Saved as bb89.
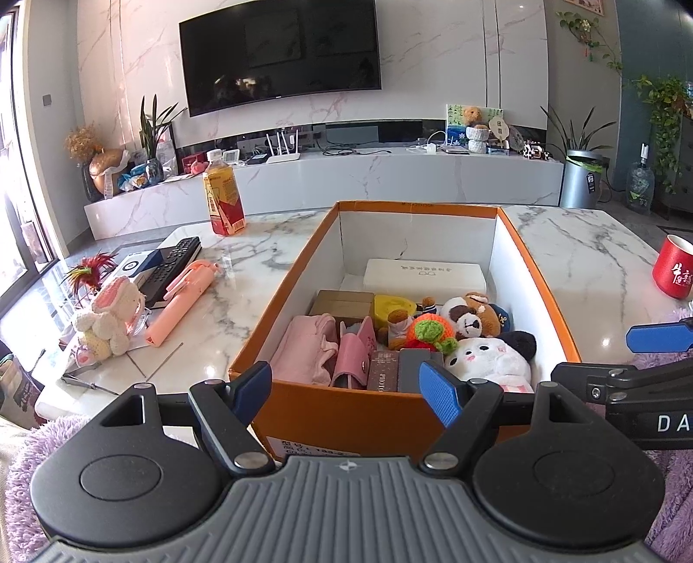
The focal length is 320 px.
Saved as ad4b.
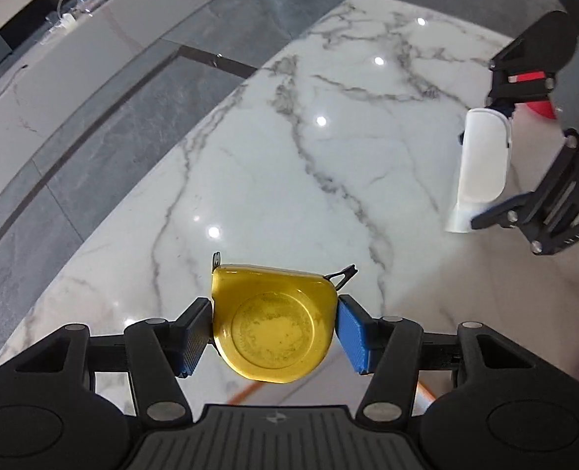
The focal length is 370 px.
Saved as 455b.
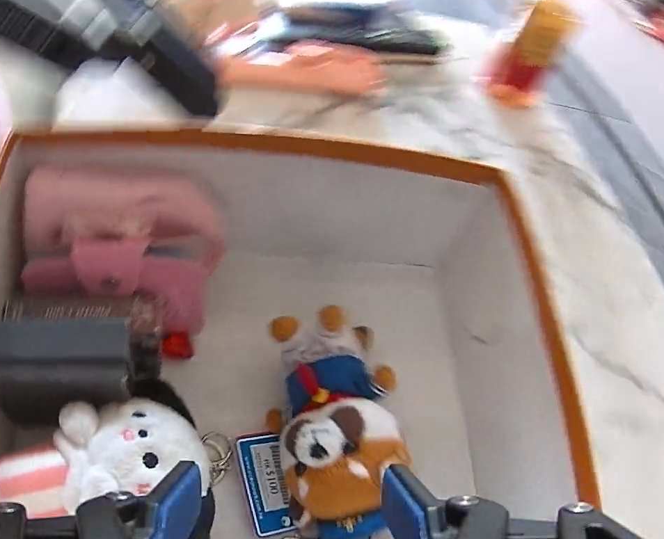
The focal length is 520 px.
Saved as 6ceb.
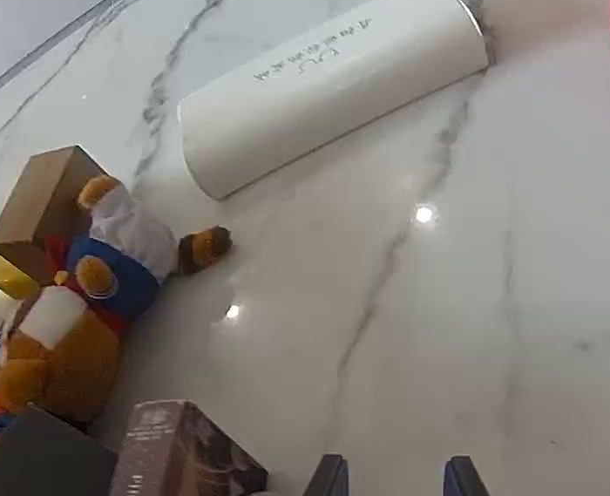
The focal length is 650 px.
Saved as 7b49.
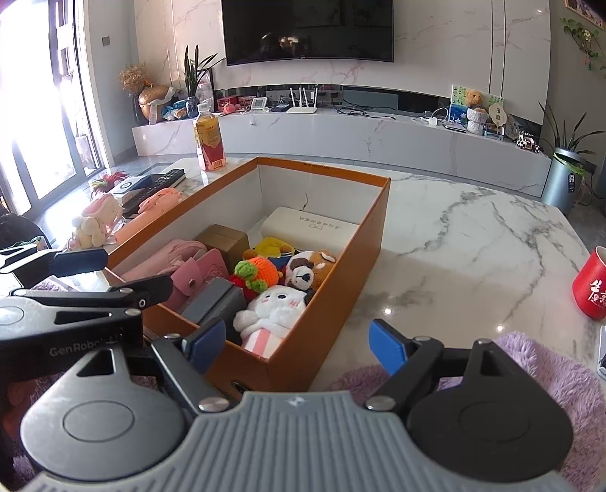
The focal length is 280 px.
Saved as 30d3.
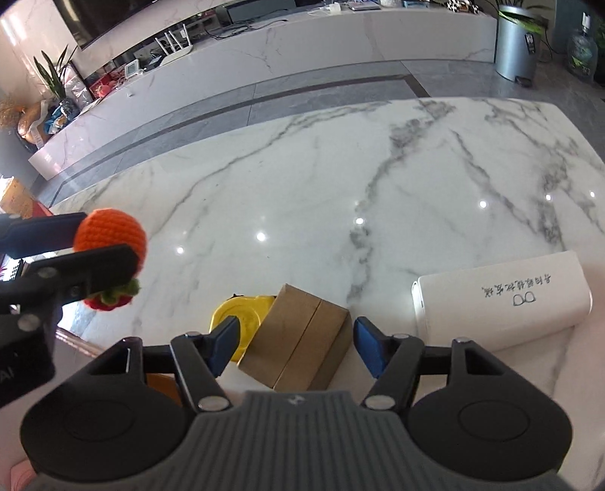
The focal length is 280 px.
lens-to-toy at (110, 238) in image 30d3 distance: 11.4 cm
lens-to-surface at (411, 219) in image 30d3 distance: 24.0 cm
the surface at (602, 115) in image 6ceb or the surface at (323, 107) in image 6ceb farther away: the surface at (323, 107) in image 6ceb
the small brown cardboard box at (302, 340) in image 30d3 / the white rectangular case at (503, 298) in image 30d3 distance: 13.9 cm
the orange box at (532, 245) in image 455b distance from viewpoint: 29.6 cm
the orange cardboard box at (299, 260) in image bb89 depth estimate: 29.7 cm
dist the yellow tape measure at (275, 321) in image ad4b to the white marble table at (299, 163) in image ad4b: 28.0 cm
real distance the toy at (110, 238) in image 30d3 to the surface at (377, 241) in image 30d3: 20.0 cm
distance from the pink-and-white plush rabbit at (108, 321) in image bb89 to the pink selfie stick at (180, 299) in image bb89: 11.4 cm
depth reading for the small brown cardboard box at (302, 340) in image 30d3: 15.0 cm
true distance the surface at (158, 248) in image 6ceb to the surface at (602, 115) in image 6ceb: 21.2 cm
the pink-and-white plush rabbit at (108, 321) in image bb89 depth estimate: 33.2 cm
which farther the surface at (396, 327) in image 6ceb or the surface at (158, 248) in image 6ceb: the surface at (158, 248) in image 6ceb
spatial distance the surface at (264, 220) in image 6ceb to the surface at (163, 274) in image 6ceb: 5.5 cm
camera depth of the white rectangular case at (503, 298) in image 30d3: 15.6 cm
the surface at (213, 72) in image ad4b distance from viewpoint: 120.4 cm
